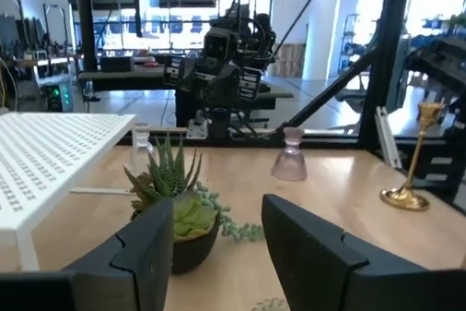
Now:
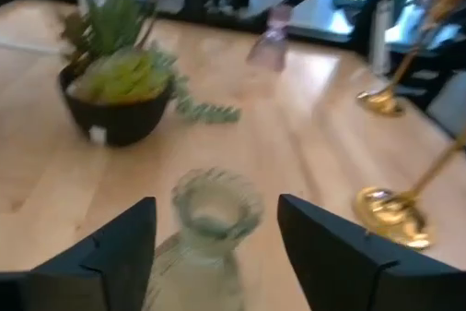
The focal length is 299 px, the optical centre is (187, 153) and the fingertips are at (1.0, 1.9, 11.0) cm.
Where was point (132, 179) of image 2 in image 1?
[197, 305]
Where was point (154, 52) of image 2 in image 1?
[201, 191]
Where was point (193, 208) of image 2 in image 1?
out of view
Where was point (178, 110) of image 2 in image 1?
[224, 233]
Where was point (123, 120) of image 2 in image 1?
[184, 252]
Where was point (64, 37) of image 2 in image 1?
[133, 191]
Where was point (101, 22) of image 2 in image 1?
[160, 177]
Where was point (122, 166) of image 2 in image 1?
[186, 293]
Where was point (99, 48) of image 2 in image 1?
[161, 197]
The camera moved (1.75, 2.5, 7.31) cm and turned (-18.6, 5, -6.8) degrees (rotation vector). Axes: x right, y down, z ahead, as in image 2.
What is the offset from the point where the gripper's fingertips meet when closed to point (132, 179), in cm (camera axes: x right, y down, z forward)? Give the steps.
Same point in image 1: (197, 305)
Lens distortion: small
Corrected for the turn = (197, 305) rotated by (18.6, -5, 6.8) degrees = (160, 196)
Disparity in x = 160 - 132 = 28 px
Pixels from centre = 160 - 187 = -27 px
Depth = (focal length · move right - pixels from centre · move ahead) / disparity = (299 · 1.75 - (-27) · 7.31) / 28 = (523.25 - (-197.37)) / 28 = 720.62 / 28 = 25.7 cm
Right of the camera = (x - centre x) · depth / focal length = (132 - 187) · 25.7 / 299 = -4.7 cm
Down from the camera = (y - centre y) · depth / focal length = (179 - 153) · 25.7 / 299 = 2.2 cm
From the fingertips = (right, down, depth) - fingertips = (-4.7, 2.2, 25.7) - (1.0, 1.9, 11.0) = (-5.7, 0.3, 14.7) cm
Would the fingertips close on that exact spot? no
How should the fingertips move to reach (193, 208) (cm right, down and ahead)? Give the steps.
Same point in image 1: out of view, so can't triangulate
Depth by eye ≈ 14.2 cm
Right of the camera = (x - centre x) · depth / focal length = (193 - 187) · 14.2 / 299 = 0.3 cm
Down from the camera = (y - centre y) · depth / focal length = (208 - 153) · 14.2 / 299 = 2.6 cm
From the fingertips = (right, down, depth) - fingertips = (0.3, 2.6, 14.2) - (1.0, 1.9, 11.0) = (-0.7, 0.7, 3.2) cm
Would the fingertips close on that exact spot? no
